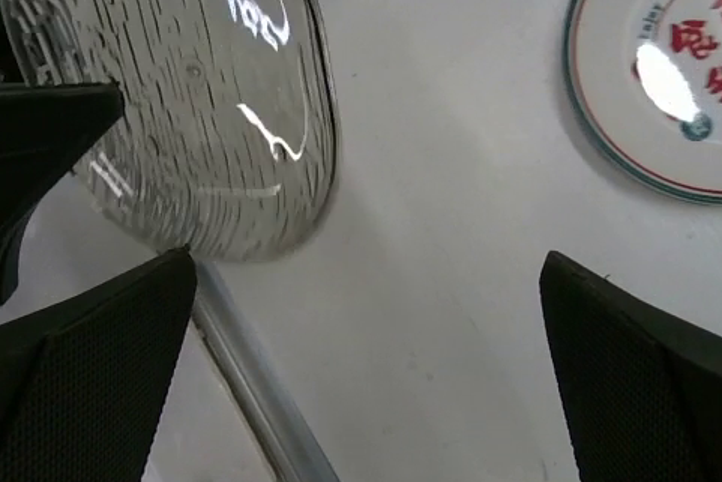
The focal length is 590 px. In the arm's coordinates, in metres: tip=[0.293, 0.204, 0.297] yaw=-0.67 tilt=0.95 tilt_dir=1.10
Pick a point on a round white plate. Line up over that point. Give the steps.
Round white plate: pixel (715, 54)
Spot straight below the gripper: (483, 235)
Offset right in the picture ≈ 0.149 m
Offset up in the picture ≈ 0.118 m
Picture right, in the arm's axes = (cos(yaw), sin(yaw)) = (cos(-0.67), sin(-0.67)) = (0.784, -0.621)
Picture up, in the arm's axes = (-sin(yaw), cos(yaw)) = (0.621, 0.784)
Move = offset right · picture right + offset up · picture up = 0.149 · (0.784, -0.621) + 0.118 · (0.621, 0.784) = (0.190, 0.000) m
New position = tip + move = (0.293, 0.204) + (0.190, 0.000) = (0.483, 0.204) m
Distance to move = √(0.190² + 0.000²) = 0.190 m
Already lined up (within 0.02 m)? 0.190 ≥ 0.02, so no
